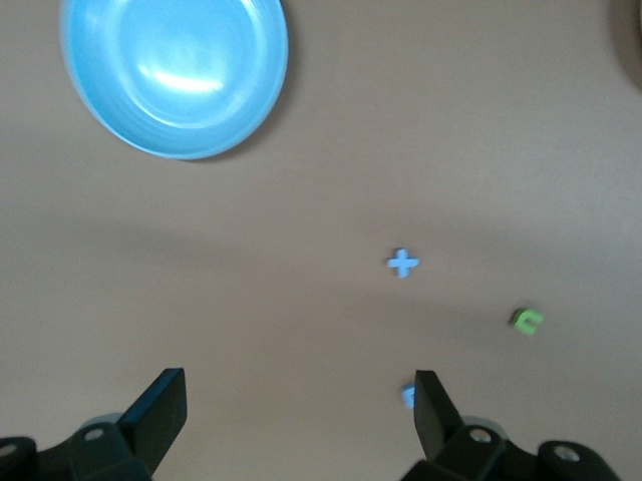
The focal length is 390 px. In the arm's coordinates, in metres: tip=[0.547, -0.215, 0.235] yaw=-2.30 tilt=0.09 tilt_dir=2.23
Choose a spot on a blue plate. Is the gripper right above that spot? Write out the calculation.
Blue plate: pixel (182, 75)
Going straight down, the gripper lands at: (318, 263)
Gap right in the image ≈ -0.124 m
Gap up in the image ≈ 0.187 m
Image right, in the arm's axes = (cos(yaw), sin(yaw)) = (cos(-2.30), sin(-2.30)) = (-0.666, -0.746)
Image up, in the arm's axes = (-sin(yaw), cos(yaw)) = (0.746, -0.666)
Move = gap right × image right + gap up × image up = -0.124 × (-0.666, -0.746) + 0.187 × (0.746, -0.666) = (0.222, -0.032) m
Target = tip + move = (0.547, -0.215) + (0.222, -0.032) = (0.769, -0.247) m
Length of the move = √(0.222² + (-0.032)²) = 0.224 m
Lined up (within 0.02 m)? 0.224 ≥ 0.02, so no
